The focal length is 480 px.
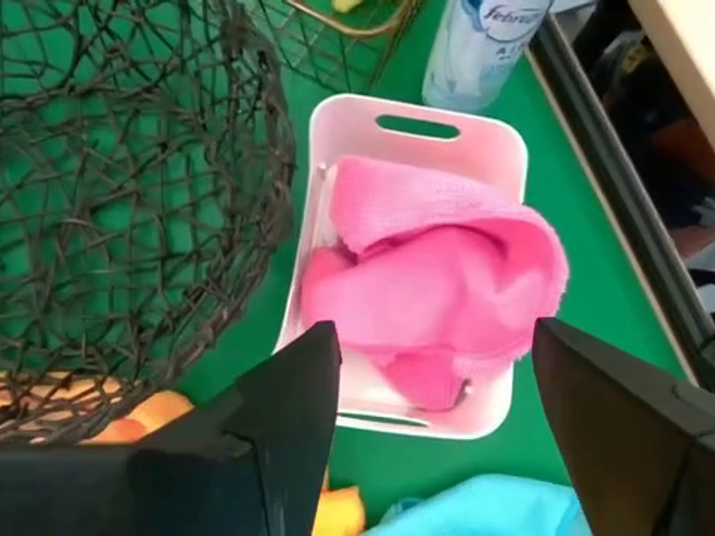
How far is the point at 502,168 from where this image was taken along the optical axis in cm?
31.6

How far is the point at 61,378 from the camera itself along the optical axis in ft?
1.057

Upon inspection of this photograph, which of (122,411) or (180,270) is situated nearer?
(122,411)

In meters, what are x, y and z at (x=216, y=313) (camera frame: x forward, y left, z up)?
(0.246, 0.070, -0.023)

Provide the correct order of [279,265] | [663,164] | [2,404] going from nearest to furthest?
[2,404] < [279,265] < [663,164]

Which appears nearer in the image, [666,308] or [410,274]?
[410,274]

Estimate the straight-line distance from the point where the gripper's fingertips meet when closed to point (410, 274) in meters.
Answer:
0.187

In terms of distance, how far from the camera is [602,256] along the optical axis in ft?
1.225

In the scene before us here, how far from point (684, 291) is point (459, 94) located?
0.234m

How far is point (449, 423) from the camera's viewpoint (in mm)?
294

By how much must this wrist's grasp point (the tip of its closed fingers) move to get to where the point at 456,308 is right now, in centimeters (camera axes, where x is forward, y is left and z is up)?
(18.8, -4.5, -0.7)

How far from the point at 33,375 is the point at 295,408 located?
0.319 meters

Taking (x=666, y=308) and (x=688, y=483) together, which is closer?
(x=688, y=483)

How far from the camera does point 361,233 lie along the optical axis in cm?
27.2

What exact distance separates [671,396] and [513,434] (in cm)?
30.3

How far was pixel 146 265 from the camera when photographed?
1.156 feet

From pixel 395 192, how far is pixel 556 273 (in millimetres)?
102

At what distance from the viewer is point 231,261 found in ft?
1.124

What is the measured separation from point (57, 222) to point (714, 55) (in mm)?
546

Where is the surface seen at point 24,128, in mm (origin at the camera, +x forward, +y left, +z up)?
(366, 244, 102)

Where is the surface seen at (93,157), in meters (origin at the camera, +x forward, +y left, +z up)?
(0.367, 0.195, 0.082)

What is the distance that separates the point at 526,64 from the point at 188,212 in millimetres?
307

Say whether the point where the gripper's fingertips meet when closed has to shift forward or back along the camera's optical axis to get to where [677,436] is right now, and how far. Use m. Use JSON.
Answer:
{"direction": "back", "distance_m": 0.050}

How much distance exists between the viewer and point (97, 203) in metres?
0.357

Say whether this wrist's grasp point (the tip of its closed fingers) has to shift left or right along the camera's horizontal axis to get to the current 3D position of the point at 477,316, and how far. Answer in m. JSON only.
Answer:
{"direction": "right", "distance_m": 0.055}

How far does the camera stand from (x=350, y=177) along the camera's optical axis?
0.288 meters

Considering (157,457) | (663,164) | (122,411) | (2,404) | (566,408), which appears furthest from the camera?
(663,164)
